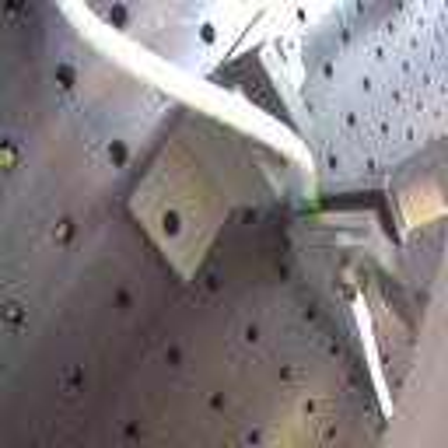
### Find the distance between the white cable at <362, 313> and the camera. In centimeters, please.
16.3

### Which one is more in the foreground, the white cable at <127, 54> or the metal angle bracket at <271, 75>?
white cable

